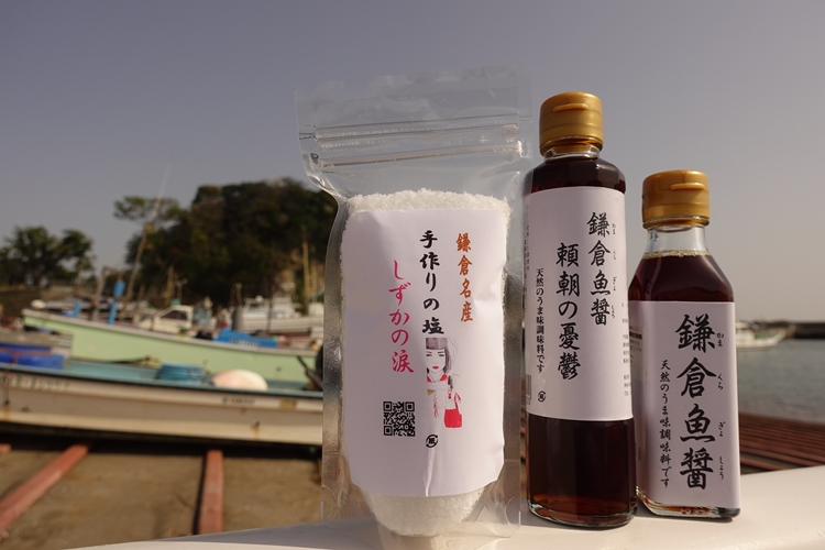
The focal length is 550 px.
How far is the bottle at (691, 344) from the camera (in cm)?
26.4
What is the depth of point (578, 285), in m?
0.24
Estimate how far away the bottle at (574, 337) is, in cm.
26.0
